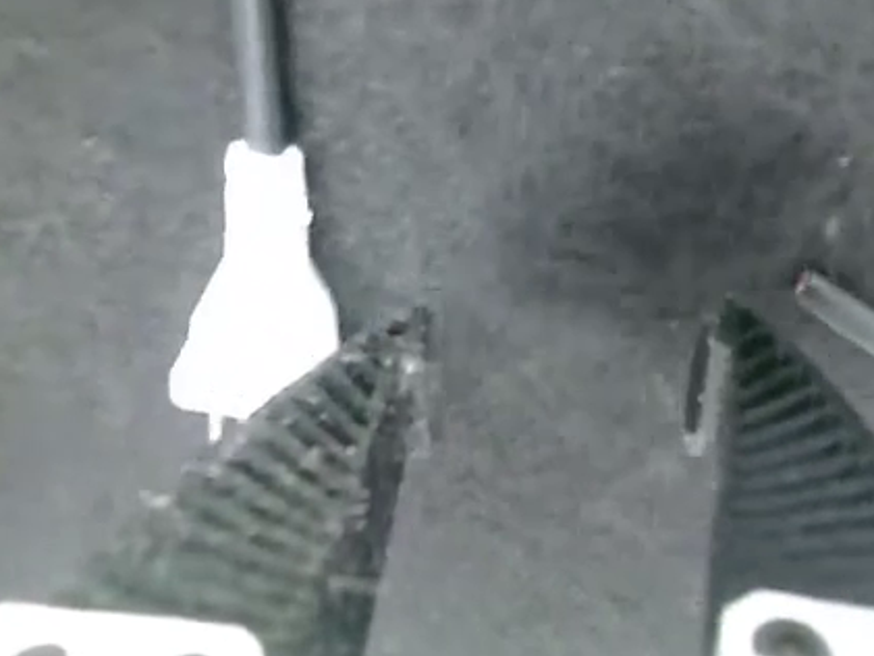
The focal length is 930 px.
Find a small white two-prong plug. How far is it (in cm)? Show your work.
Location: (254, 310)
Edge pixels: (207, 281), (336, 314)
Apparent size = sqrt((336 - 207)^2 + (314 - 281)^2) = 133 px
Physical size ≈ 1.8 cm
Distance = focal length * physical size / apparent size = 930 * 1.8 / 133 = 12.6 cm
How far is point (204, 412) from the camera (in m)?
0.146
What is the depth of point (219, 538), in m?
0.087
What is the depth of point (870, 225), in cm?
11.8
